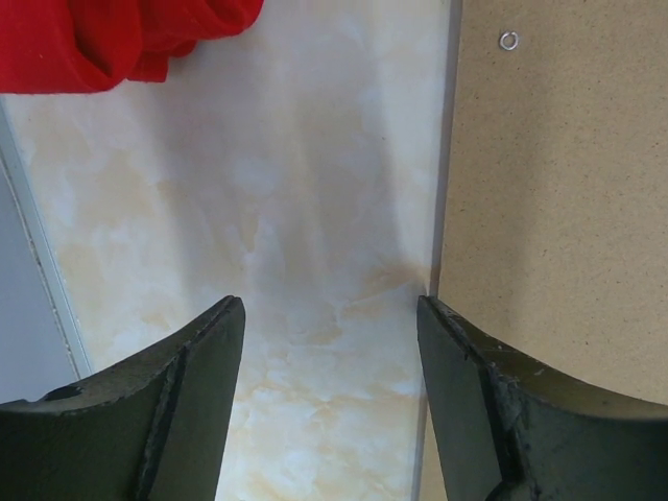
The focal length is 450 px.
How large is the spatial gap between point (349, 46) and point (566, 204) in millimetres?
78

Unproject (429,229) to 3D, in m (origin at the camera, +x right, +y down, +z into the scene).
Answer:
(0.030, -0.007, 0.142)

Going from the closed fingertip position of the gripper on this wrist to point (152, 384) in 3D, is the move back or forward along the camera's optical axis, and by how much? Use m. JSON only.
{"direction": "back", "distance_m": 0.070}

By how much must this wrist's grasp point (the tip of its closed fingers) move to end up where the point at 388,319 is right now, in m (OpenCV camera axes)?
(0.020, 0.004, 0.005)

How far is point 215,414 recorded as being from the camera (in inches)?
4.54

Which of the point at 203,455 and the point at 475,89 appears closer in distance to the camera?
the point at 203,455

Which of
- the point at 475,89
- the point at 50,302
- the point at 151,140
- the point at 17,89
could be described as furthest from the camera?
the point at 50,302

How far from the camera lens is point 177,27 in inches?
4.06

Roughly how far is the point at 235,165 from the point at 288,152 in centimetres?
1.9

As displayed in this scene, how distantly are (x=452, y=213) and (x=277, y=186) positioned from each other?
0.185 ft

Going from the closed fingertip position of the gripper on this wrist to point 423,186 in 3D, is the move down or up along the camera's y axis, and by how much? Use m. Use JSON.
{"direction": "up", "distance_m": 0.039}

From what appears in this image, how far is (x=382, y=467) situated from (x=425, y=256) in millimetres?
88

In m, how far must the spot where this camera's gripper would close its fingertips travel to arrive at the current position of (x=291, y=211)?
0.035

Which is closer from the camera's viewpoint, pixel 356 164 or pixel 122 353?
pixel 356 164

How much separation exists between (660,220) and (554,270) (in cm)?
3.1

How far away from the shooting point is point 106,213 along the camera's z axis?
0.163 metres

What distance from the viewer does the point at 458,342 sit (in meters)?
0.107

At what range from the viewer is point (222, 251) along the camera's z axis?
0.521 feet

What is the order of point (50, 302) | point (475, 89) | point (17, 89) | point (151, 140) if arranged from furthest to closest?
point (50, 302)
point (151, 140)
point (475, 89)
point (17, 89)

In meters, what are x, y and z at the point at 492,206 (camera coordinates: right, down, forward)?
(0.048, -0.013, 0.136)

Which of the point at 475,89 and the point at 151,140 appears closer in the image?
the point at 475,89

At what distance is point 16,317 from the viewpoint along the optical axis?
18.8 cm

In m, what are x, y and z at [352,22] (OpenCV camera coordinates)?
(0.005, -0.065, 0.128)

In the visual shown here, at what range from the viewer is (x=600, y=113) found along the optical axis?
12.3 cm

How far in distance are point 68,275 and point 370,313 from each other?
119 millimetres

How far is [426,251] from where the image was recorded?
14.4 centimetres

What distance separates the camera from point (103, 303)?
0.176 meters
